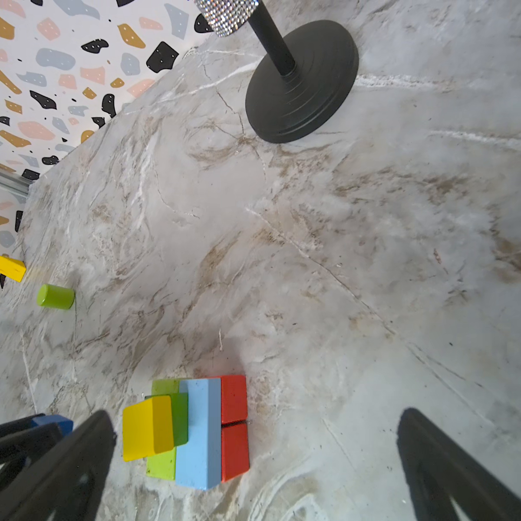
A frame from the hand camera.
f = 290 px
The approach depth from the fingertips to the yellow block at 146,428 is about 5.3 cm.
For the arm to point straight at the yellow block at 146,428, its up/down shift in the gripper's own frame is 7.8 cm down.
Laterally, the yellow block at 146,428 lies away from the gripper tips by 6.5 cm to the left.
